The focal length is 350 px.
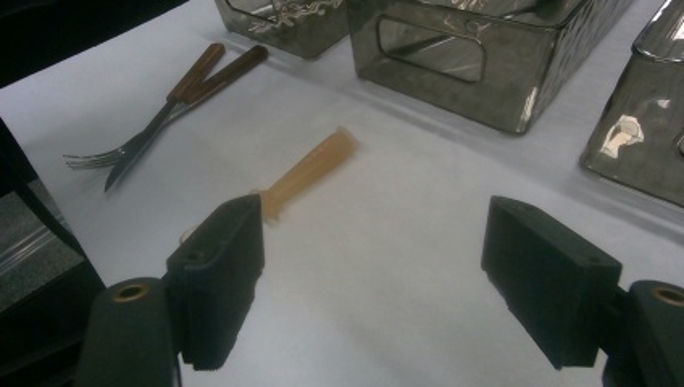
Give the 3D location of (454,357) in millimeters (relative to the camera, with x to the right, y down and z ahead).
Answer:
(51, 75, 160)

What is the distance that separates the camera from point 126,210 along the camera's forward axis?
0.250 m

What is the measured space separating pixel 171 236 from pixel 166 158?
8.0cm

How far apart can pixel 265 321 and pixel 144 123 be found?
230mm

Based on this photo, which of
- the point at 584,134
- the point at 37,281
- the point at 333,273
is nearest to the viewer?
the point at 333,273

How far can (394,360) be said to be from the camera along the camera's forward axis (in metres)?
0.163

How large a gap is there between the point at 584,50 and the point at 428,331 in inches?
9.15

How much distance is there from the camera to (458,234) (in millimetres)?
198

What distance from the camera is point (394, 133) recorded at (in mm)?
258

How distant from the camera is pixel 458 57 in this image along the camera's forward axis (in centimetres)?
22.3

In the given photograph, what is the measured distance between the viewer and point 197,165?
0.268 metres

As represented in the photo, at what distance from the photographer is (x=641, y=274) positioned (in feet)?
0.556

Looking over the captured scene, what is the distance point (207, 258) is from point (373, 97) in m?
0.245

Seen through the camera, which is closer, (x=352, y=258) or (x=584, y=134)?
(x=352, y=258)

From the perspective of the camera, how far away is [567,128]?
0.235 m

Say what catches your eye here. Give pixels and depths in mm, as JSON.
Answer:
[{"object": "knife", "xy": [162, 113], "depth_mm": 310}, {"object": "wooden spoon", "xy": [312, 173], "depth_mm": 239}]

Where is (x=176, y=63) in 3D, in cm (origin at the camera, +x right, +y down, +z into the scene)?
(-17.7, -13.9, 37.4)

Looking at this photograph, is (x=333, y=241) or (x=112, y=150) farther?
(x=112, y=150)
